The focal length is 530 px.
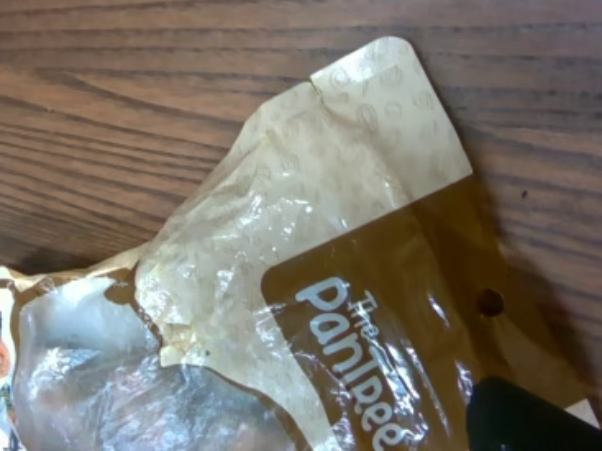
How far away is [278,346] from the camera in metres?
0.154

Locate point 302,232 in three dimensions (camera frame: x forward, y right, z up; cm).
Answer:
(14.7, 0.0, -0.2)

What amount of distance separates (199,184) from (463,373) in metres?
0.100

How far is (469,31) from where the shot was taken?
0.489ft

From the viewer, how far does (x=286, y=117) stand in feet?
0.491

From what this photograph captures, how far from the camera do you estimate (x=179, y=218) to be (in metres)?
0.160

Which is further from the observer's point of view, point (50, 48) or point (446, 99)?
point (50, 48)

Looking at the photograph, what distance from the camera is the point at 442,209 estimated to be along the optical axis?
14.8cm

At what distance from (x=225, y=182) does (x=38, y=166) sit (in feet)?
0.314

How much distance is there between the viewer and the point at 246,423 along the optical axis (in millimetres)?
168

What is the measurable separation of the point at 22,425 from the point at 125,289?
0.280 ft

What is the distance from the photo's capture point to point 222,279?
0.155m

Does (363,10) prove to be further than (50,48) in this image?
No

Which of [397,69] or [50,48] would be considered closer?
[397,69]

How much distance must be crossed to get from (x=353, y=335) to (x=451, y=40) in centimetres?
8.5

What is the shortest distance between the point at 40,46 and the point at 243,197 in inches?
4.20

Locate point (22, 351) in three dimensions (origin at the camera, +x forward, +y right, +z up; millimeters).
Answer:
(198, -111, -51)

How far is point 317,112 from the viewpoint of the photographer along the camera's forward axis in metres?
0.149

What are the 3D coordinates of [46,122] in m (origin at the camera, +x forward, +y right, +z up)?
(0.193, -0.099, 0.040)

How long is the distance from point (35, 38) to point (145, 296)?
0.107m

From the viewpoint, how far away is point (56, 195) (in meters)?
0.202
